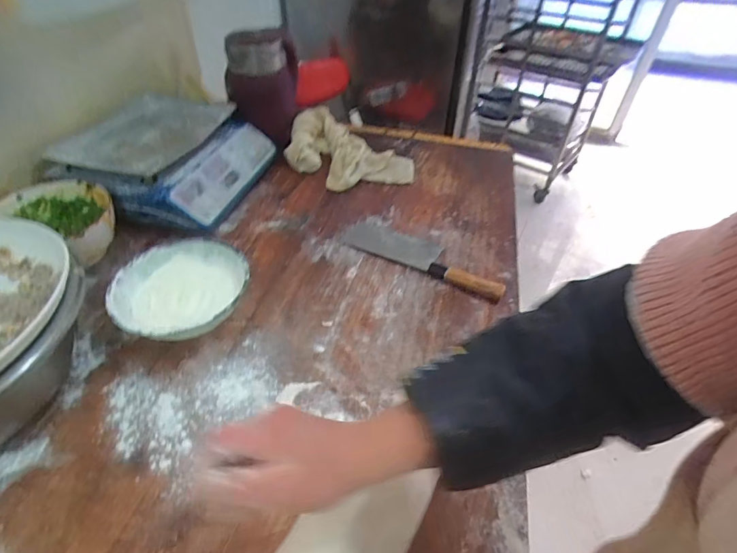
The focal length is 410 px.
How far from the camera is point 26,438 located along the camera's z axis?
1.439ft

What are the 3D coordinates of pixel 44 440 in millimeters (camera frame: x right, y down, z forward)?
(-351, 178, 441)

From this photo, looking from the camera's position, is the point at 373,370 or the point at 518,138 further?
the point at 518,138

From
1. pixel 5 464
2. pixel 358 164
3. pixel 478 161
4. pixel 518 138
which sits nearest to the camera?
pixel 5 464

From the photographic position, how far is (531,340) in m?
0.283

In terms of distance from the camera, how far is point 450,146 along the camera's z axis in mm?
984

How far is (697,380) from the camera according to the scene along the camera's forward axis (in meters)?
0.239

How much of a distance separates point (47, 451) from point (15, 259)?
223 mm

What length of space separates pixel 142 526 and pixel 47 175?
565mm

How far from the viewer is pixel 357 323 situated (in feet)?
1.896

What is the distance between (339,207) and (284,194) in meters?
0.117

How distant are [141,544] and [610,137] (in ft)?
7.735

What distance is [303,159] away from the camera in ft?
2.807

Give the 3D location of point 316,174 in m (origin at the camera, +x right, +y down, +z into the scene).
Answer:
(-0.111, -0.217, 0.863)

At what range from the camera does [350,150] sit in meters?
0.848

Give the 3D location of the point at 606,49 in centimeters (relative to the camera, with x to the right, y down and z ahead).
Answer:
(88.2, -84.3, 150.9)

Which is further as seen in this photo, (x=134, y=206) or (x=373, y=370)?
(x=134, y=206)

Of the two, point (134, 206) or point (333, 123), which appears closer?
point (134, 206)

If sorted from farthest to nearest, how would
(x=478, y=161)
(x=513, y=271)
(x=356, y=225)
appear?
(x=478, y=161) > (x=356, y=225) > (x=513, y=271)

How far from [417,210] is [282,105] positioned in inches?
15.18

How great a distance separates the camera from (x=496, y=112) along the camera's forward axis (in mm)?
2115

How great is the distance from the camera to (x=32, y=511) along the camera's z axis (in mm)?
392

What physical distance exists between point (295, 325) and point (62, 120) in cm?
55.6
